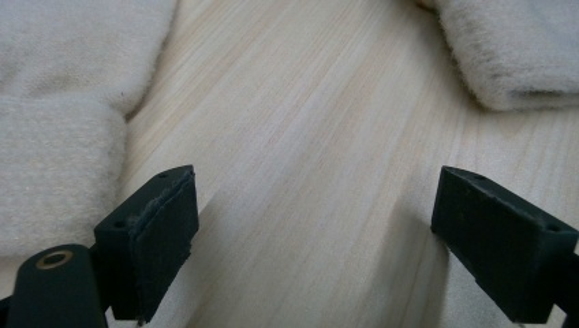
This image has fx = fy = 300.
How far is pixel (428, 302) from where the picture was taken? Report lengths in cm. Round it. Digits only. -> 9
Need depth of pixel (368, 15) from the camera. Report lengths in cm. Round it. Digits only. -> 16
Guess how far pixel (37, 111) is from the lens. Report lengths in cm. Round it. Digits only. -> 12
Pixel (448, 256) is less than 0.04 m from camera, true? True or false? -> false
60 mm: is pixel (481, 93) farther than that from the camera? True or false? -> true
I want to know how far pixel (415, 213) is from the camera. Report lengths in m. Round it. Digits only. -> 0.11
